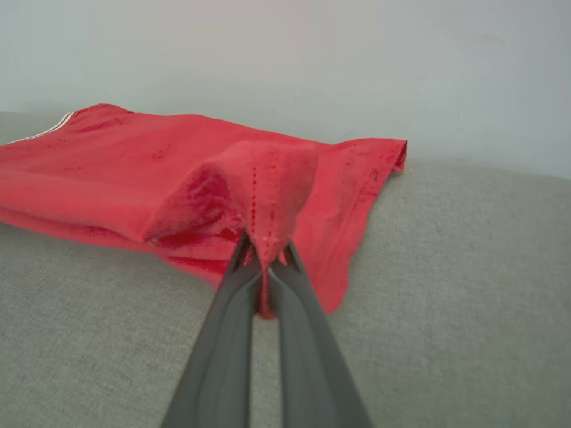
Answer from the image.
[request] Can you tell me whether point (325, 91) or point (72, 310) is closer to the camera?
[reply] point (72, 310)
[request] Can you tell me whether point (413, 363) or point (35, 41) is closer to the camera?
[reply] point (413, 363)
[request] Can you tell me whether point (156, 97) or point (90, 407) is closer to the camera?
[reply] point (90, 407)
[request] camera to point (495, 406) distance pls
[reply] 16.1 centimetres
